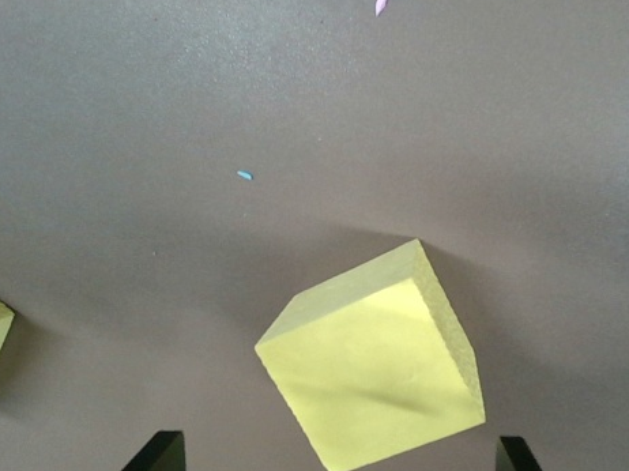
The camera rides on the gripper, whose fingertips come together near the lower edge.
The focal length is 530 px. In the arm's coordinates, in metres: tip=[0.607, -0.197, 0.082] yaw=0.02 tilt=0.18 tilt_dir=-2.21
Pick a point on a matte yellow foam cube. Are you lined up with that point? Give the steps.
Matte yellow foam cube: at (368, 358)
Spot straight below the gripper: (355, 414)
Error right in the image ≈ 0.005 m
Error up in the image ≈ 0.023 m
Image right, in the arm's axes = (cos(yaw), sin(yaw)) = (cos(0.02), sin(0.02)) = (1.000, 0.020)
Image up, in the arm's axes = (-sin(yaw), cos(yaw)) = (-0.020, 1.000)
Move = error right * image right + error up * image up = 0.005 * (1.000, 0.020) + 0.023 * (-0.020, 1.000) = (0.005, 0.023) m
Goal = tip + move = (0.607, -0.197) + (0.005, 0.023) = (0.612, -0.174) m
Distance to move = sqrt(0.005^2 + 0.023^2) = 0.024 m
Lined up (within 0.02 m)? 0.024 >= 0.02, so no
